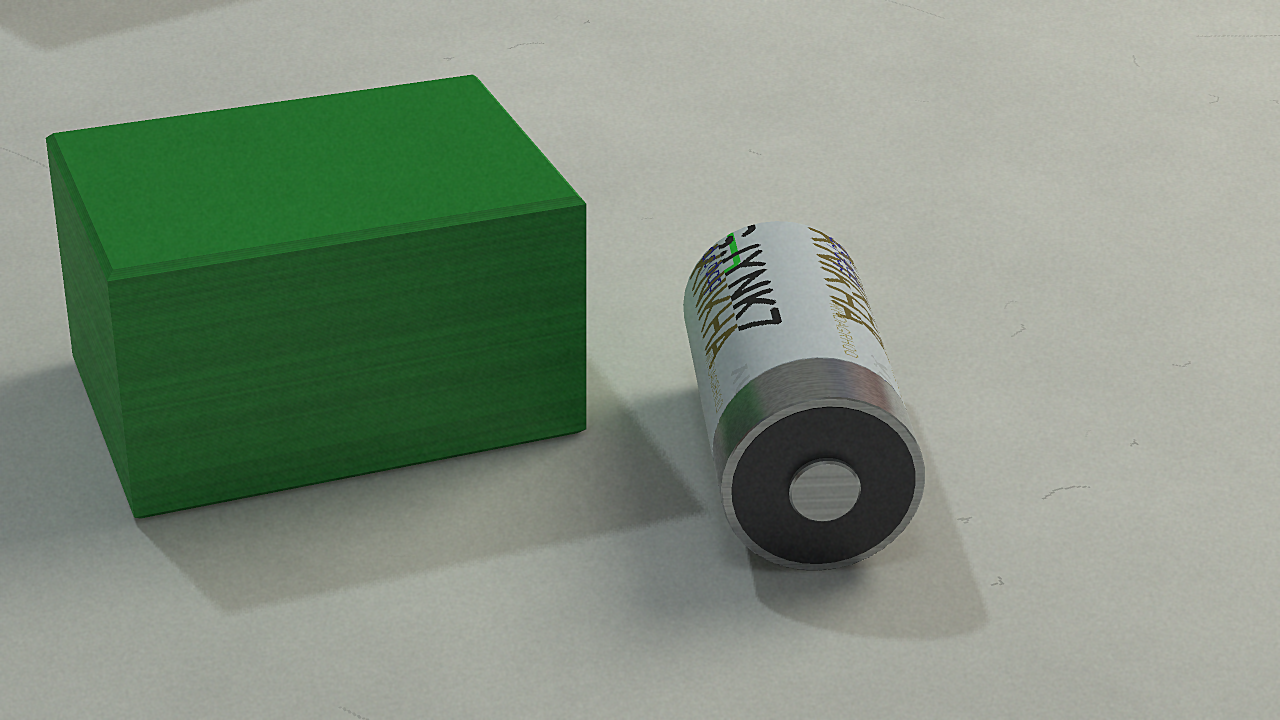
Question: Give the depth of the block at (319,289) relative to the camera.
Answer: 30cm

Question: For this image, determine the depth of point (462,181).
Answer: 32cm

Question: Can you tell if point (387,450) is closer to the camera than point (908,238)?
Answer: yes

